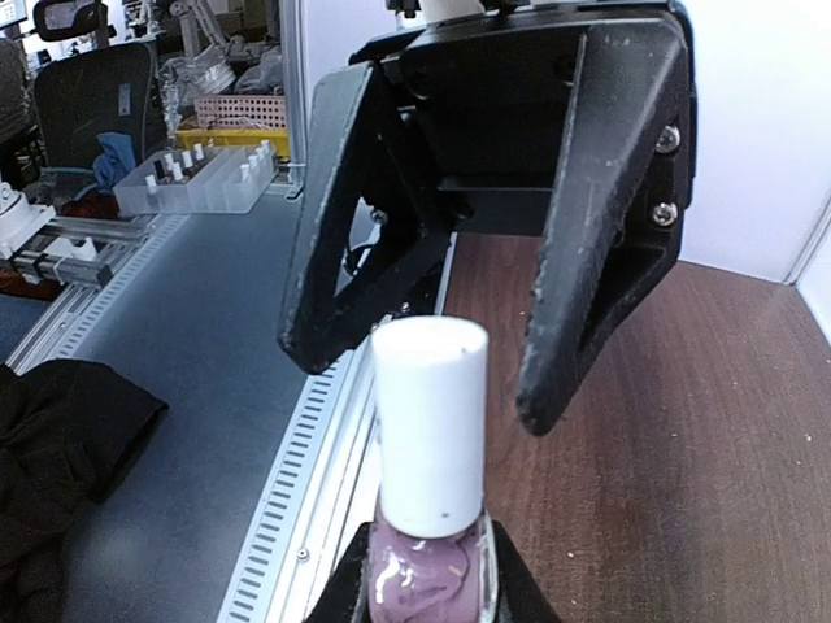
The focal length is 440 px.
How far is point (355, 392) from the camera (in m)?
0.458
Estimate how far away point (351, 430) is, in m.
0.422
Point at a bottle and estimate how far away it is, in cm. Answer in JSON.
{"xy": [431, 563], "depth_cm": 6.1}
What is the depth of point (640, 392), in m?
0.475
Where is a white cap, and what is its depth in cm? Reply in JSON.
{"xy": [431, 357], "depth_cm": 5.1}
